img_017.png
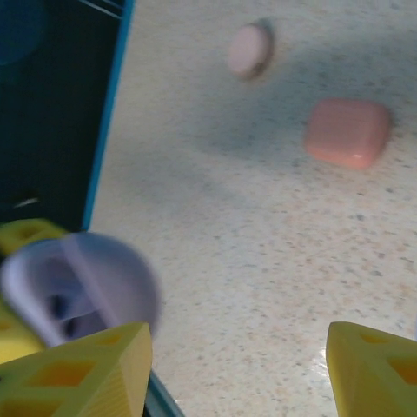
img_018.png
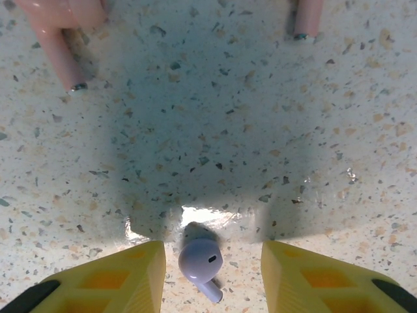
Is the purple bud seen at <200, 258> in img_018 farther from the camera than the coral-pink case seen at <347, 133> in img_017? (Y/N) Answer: N
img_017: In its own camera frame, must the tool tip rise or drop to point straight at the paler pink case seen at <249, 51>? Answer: up
